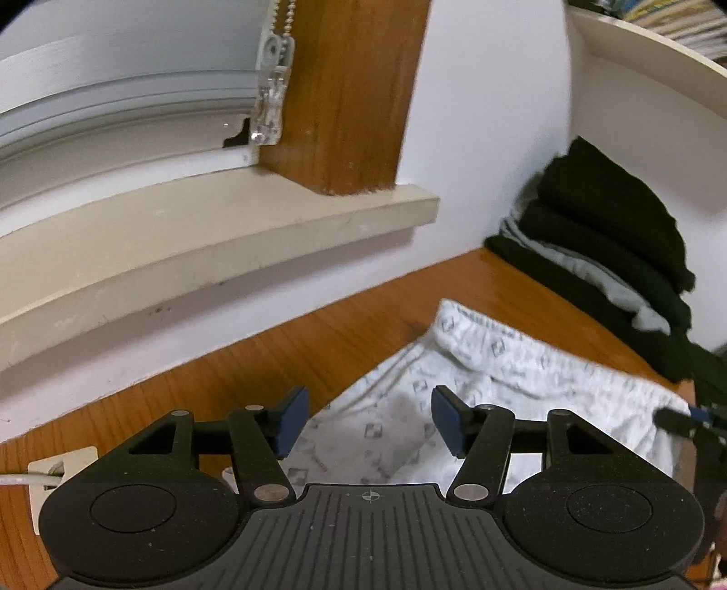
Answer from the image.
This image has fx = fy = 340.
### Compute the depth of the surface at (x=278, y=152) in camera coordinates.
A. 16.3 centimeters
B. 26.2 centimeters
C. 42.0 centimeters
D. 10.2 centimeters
B.

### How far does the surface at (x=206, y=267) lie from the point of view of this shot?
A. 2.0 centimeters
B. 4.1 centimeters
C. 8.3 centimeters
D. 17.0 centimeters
D.

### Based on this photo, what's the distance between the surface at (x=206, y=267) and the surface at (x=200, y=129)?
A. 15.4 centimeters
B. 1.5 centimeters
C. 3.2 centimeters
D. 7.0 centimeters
A.

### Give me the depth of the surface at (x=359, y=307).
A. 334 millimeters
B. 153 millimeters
A.

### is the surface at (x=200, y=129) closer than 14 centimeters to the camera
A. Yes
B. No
B.

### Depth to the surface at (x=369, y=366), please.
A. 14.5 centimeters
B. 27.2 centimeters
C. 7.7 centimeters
B.

